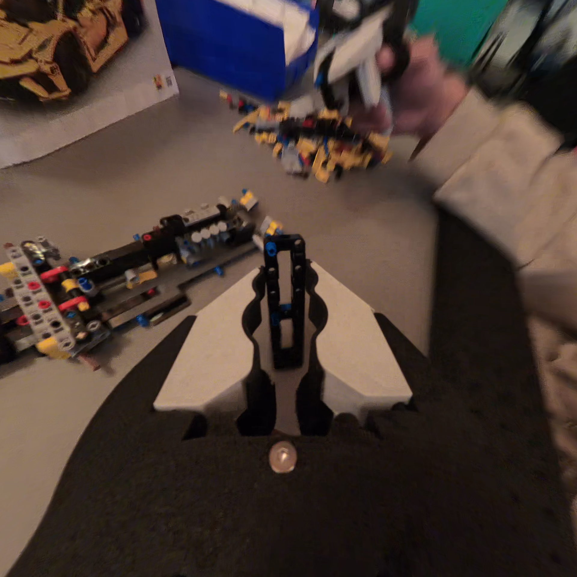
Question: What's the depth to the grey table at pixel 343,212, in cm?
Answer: 31.1 centimeters.

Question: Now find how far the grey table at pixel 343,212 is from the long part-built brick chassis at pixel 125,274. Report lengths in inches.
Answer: 9.8 inches.

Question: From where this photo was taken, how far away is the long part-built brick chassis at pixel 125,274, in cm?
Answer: 19.1 centimeters.

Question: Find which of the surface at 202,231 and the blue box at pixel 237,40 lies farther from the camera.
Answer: The blue box at pixel 237,40.

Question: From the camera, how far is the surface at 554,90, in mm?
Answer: 869 millimeters.

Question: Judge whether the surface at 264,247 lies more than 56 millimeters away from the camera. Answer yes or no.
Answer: Yes.

